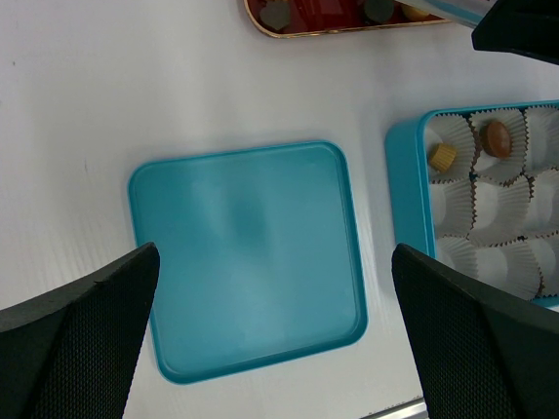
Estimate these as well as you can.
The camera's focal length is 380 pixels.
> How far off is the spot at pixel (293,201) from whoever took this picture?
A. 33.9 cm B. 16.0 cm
A
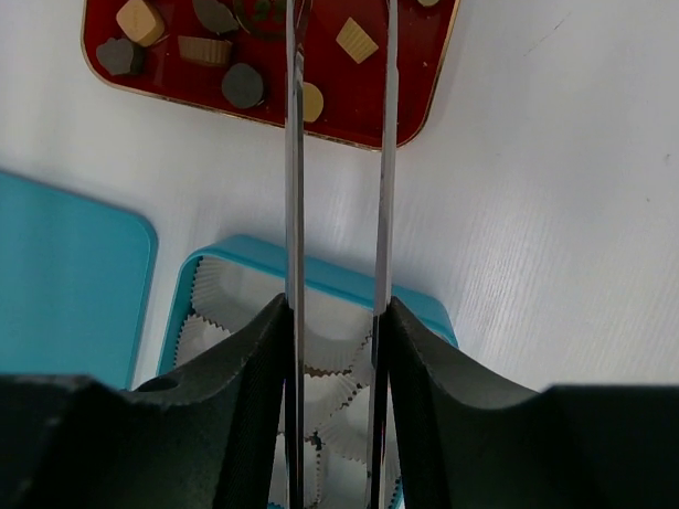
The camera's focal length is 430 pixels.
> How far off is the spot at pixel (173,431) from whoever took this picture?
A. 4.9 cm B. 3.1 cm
A
